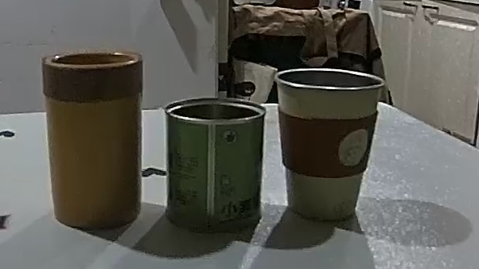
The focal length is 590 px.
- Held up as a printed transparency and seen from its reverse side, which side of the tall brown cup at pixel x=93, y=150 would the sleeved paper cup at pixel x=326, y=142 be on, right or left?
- Left.
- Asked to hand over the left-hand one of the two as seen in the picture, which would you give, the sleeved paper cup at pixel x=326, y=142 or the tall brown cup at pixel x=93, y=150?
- The tall brown cup.
